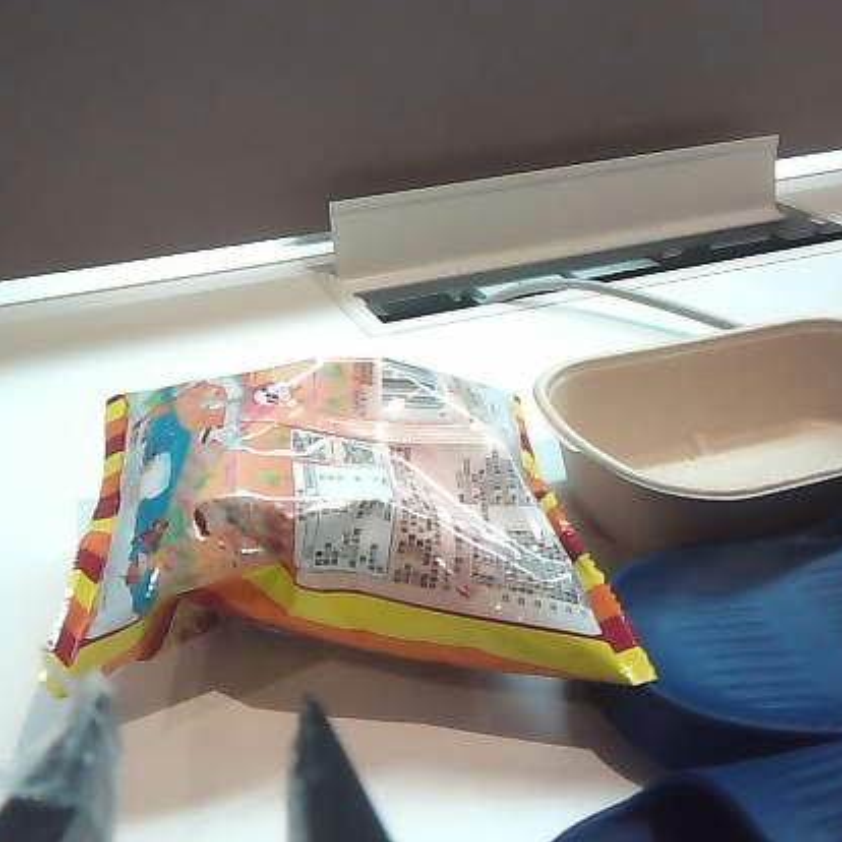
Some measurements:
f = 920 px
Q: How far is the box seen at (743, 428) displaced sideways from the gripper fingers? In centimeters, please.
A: Should be 21.6 cm to the right.
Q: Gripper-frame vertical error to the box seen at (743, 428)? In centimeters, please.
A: It's 15.8 cm down.
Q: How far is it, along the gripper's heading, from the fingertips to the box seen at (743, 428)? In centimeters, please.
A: 29.9 cm forward.
